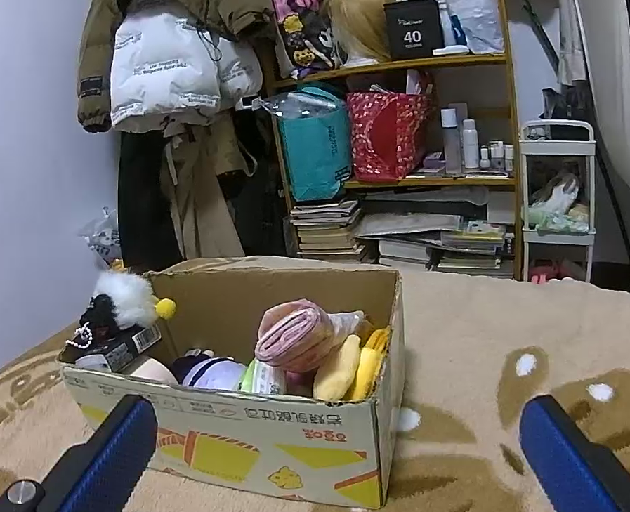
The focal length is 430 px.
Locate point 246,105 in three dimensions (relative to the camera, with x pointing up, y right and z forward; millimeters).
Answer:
(425, -195, 1169)

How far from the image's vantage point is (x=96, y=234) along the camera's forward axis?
4.156ft

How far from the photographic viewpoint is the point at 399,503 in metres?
0.256

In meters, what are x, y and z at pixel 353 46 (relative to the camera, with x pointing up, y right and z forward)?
(0.593, 0.103, 1.125)

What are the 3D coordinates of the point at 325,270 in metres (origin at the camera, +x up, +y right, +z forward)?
(-0.012, 0.008, 0.346)

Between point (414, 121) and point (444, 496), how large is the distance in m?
1.018

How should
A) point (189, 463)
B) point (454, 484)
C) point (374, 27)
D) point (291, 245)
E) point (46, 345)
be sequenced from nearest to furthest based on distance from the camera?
point (454, 484), point (189, 463), point (46, 345), point (374, 27), point (291, 245)

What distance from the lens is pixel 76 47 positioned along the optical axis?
1188 millimetres

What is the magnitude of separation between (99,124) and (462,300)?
103.4 cm

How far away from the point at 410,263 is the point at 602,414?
970mm

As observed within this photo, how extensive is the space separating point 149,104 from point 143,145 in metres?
0.269

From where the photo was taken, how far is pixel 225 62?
1.054 m

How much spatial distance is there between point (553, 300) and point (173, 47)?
3.213ft

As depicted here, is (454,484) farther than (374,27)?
No

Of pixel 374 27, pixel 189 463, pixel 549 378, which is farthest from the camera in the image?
pixel 374 27

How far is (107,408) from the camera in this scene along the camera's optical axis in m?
0.281

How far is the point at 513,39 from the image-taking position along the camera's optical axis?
1092mm

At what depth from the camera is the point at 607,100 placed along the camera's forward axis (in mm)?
700

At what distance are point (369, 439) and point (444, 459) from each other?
0.325ft

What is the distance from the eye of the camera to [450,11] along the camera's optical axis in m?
0.964

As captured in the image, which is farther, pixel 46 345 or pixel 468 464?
pixel 46 345

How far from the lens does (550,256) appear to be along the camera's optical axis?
1.147m

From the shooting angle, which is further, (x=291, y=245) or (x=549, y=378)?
(x=291, y=245)
